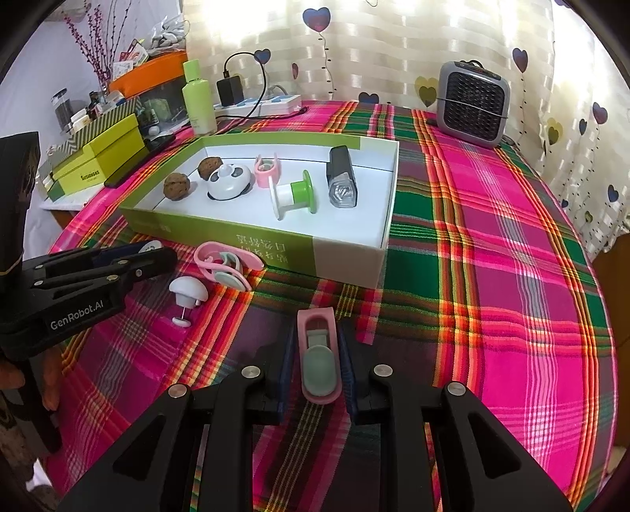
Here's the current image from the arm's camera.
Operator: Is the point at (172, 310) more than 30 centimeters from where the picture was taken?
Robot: no
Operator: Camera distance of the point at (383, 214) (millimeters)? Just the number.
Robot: 182
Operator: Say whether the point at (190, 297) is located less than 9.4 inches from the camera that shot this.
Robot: yes
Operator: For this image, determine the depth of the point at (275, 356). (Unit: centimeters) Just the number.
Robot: 8.8
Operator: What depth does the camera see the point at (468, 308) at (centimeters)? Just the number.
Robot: 12.6
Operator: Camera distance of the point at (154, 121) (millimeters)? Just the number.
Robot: 463
